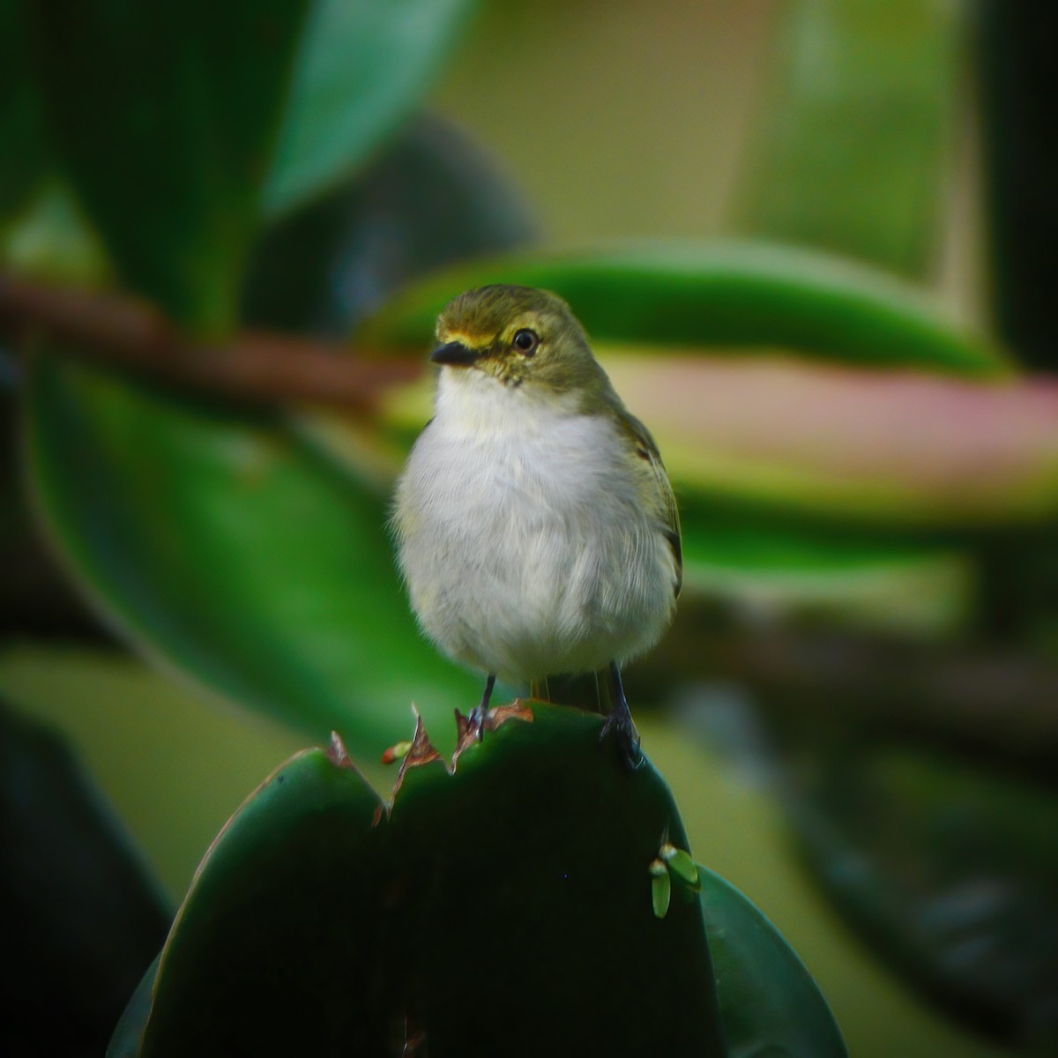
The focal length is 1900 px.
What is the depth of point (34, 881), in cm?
28.6
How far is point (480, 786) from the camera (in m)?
0.212
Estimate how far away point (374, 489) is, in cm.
39.5
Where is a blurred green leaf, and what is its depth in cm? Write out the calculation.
Position in the image: (718, 306)
Opposite edges: (368, 322), (1003, 359)
Span in pixels = √((1003 − 368)² + (359 − 322)²) = 636 px
Real span ≈ 12.0 cm
Distance = focal length × real span / span in pixels = 1900 × 12.0 / 636 = 35.8 cm
